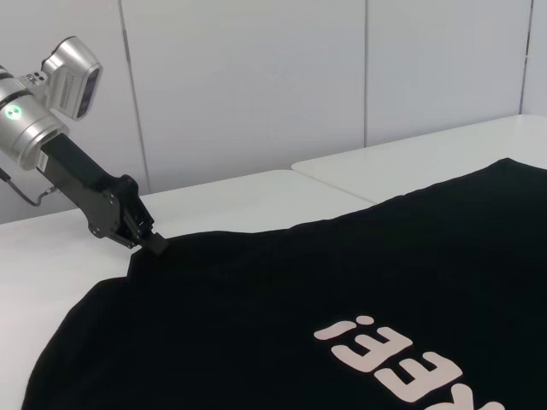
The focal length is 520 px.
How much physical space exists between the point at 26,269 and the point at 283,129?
1.543 feet

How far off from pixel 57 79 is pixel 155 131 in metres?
0.245

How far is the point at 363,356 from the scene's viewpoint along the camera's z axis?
36.7 centimetres

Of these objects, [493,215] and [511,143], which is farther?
[511,143]

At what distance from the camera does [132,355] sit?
0.378 metres

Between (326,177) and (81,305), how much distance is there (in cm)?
43.0

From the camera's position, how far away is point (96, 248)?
1.883 feet

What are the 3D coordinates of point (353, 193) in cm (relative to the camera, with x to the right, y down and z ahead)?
(10.1, -1.7, 69.9)

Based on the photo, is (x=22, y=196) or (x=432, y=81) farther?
(x=432, y=81)

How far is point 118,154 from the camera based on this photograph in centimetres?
76.6

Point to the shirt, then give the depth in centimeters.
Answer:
[342,282], 46.8 centimeters

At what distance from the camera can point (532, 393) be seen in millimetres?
324

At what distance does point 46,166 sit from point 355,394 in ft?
1.206

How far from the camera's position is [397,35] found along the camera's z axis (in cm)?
91.2

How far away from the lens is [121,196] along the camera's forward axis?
51.1 cm

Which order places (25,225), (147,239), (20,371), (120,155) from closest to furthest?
(20,371)
(147,239)
(25,225)
(120,155)

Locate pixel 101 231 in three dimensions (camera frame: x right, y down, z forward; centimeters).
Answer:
(-18.3, 2.6, 53.6)

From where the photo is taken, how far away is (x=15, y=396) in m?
0.350
